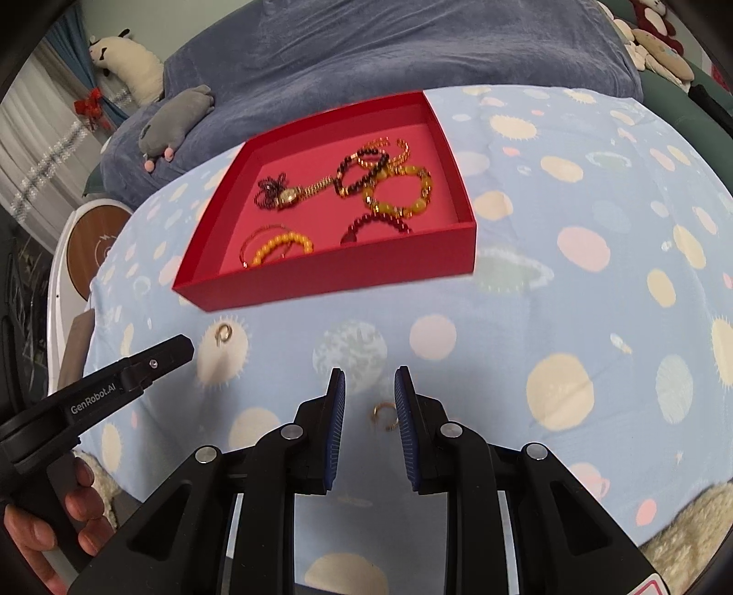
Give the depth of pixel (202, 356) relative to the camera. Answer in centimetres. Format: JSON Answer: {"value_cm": 22.3}
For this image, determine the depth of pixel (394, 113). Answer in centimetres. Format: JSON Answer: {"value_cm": 28.7}
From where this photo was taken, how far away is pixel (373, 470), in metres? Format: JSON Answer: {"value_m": 0.146}
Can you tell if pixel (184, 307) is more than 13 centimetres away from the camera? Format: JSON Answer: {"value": true}
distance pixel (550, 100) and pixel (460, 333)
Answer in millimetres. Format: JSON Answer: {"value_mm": 420}
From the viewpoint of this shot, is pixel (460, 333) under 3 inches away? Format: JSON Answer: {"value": false}
